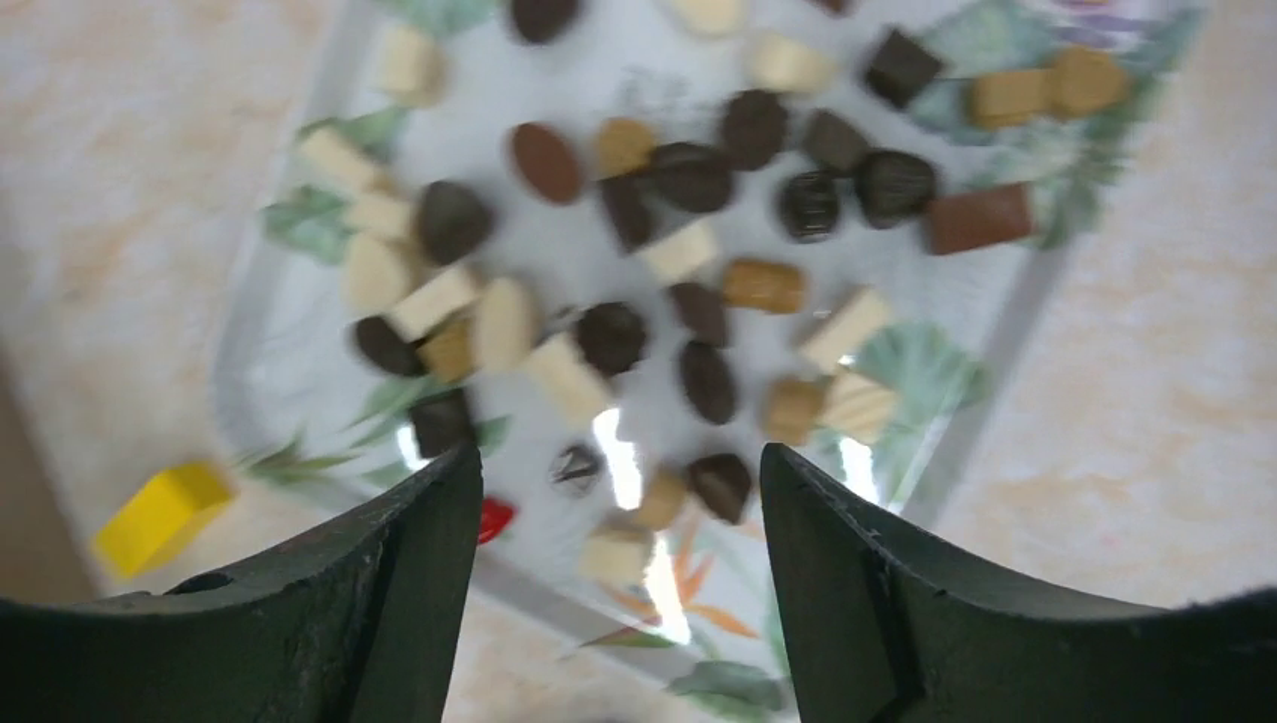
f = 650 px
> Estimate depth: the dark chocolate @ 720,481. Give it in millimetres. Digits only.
253
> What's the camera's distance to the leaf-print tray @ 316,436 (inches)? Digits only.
11.7
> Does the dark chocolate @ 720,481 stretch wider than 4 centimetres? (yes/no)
No.
